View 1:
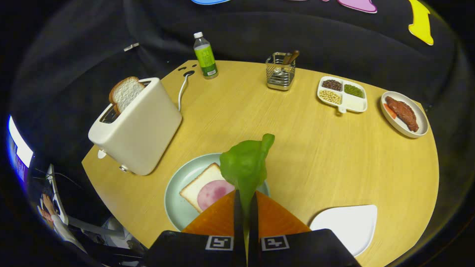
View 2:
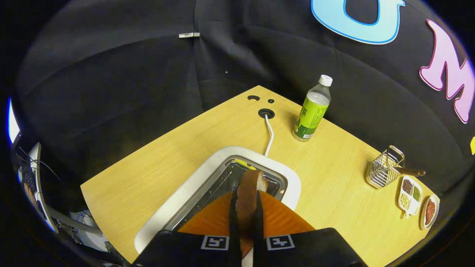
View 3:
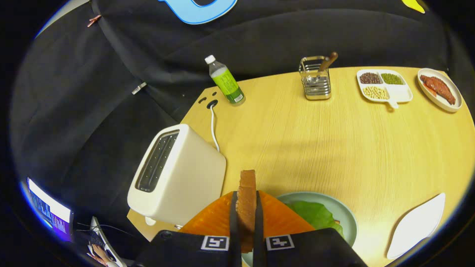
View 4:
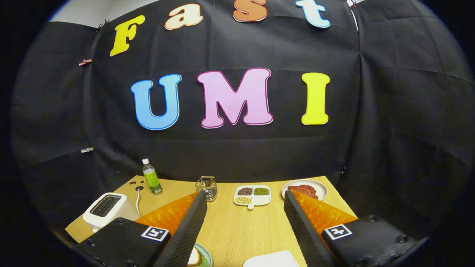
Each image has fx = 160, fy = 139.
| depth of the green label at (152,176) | 68.9 cm |
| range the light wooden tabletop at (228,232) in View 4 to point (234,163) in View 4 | 44.7 cm |
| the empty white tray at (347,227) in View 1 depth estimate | 18.9 cm |
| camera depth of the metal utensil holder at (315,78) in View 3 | 35.8 cm |
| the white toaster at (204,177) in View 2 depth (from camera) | 18.5 cm |
